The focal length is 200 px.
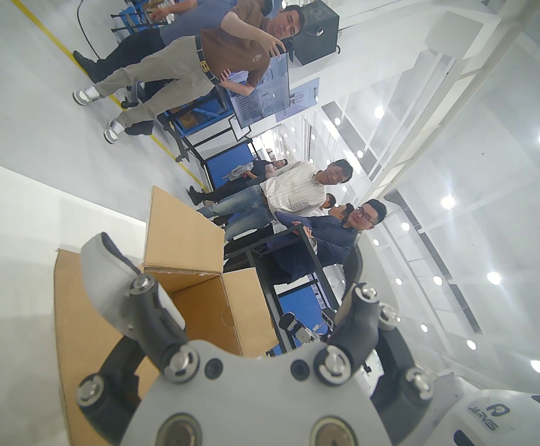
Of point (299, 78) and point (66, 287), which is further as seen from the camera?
point (299, 78)

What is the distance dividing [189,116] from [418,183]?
545.5 cm

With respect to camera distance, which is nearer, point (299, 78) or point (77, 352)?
point (77, 352)

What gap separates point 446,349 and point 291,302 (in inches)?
206.96

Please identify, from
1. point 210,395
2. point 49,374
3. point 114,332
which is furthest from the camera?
point 114,332

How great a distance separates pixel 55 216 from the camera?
0.322 meters

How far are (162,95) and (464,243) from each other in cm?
613.1

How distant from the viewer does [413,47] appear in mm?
3182

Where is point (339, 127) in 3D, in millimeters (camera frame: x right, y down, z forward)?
(2167, -2644, 5336)

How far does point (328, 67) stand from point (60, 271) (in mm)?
4022

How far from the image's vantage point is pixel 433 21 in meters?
2.826

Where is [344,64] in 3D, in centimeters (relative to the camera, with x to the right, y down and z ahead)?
(138.7, -260.8, 312.9)

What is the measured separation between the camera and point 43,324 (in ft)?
0.825

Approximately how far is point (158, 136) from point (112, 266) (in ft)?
9.343

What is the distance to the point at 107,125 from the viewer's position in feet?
5.140

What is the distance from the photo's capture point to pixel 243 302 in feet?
1.814

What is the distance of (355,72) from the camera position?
10.920ft

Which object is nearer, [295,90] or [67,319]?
[67,319]

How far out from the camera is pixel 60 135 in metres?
1.094

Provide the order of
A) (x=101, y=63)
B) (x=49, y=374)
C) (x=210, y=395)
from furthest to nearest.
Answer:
(x=101, y=63)
(x=49, y=374)
(x=210, y=395)

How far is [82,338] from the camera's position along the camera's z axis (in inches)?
11.30

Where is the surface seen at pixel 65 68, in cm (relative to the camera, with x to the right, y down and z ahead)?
(-138.0, -112.7, 129.2)

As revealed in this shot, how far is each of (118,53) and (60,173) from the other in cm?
119.9
